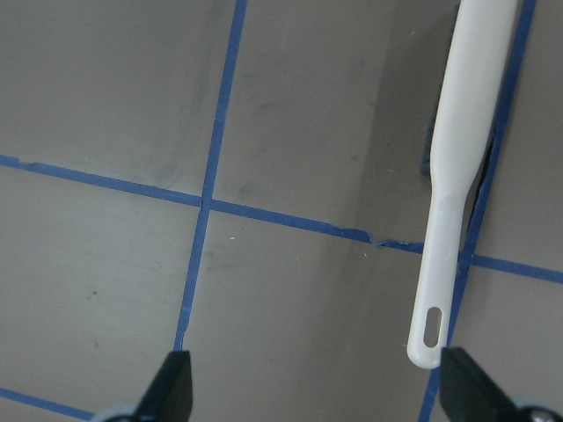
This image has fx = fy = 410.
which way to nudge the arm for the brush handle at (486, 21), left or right Right
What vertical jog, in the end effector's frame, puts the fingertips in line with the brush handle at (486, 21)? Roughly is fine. 18 centimeters up
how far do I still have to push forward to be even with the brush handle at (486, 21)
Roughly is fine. 14 centimeters
